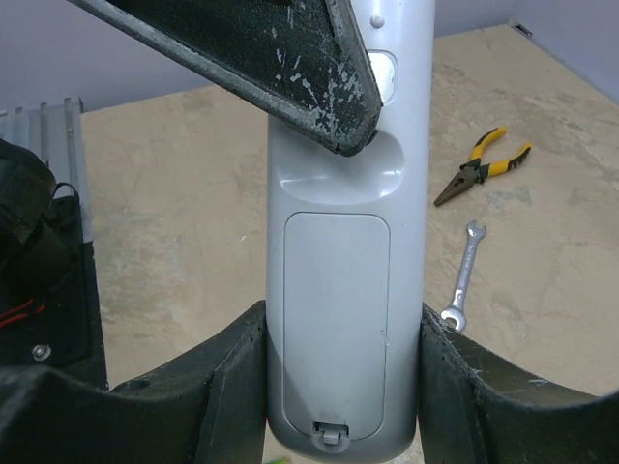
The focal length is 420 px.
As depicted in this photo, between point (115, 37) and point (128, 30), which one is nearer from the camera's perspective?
point (128, 30)

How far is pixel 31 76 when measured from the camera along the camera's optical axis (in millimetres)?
570

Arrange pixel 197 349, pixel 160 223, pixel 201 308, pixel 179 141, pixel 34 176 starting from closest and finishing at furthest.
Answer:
pixel 197 349 → pixel 34 176 → pixel 201 308 → pixel 160 223 → pixel 179 141

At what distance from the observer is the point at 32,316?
0.394 metres

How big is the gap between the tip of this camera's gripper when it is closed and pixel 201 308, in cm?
27.4

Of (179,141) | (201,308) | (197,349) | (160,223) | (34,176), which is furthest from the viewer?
(179,141)

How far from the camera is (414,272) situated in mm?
106

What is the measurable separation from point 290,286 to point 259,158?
42.5 cm

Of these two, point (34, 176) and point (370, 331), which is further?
point (34, 176)

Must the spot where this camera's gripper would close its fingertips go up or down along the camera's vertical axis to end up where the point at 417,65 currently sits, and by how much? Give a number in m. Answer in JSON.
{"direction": "up", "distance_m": 0.069}

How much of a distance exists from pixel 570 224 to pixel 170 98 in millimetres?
536

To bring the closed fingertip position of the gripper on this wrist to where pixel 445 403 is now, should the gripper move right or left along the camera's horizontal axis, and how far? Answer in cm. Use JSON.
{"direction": "right", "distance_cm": 1.7}

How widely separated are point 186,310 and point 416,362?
1.045 ft

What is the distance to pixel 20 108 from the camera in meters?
0.594

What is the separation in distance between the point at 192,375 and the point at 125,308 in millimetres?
353

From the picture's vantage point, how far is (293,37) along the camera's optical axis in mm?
91

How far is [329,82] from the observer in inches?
3.52

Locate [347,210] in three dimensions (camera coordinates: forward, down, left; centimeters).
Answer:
(10.4, -0.5, -1.0)

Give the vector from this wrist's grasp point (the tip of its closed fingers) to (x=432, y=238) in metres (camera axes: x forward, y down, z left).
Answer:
(0.284, -0.022, -0.118)

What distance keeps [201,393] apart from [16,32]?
62.0 cm

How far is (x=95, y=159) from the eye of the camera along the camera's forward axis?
0.527m

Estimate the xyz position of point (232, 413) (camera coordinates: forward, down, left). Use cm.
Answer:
(8.5, 3.6, 1.5)

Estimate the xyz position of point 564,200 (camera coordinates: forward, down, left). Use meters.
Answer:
(0.456, -0.036, -0.293)

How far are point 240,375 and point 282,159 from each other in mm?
52

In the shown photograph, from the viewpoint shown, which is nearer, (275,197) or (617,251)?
(275,197)

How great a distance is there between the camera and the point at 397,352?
10.6 cm

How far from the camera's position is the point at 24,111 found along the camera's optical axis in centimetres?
59.1
